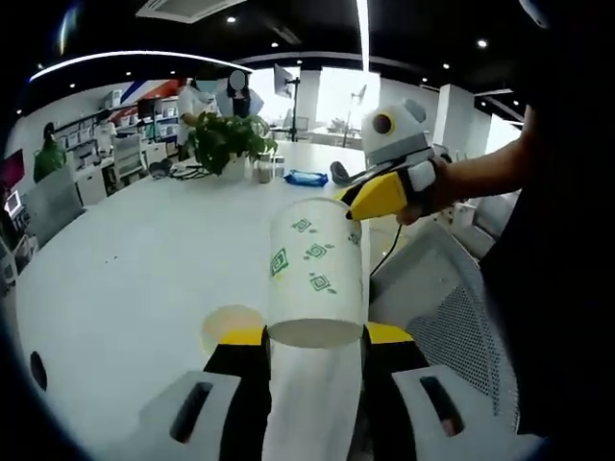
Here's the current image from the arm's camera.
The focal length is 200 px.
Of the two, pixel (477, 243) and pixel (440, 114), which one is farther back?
Pixel (440, 114).
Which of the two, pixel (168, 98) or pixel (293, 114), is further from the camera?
Pixel (168, 98).
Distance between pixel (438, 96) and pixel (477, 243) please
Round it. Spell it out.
Four hundred eighty-five centimetres.
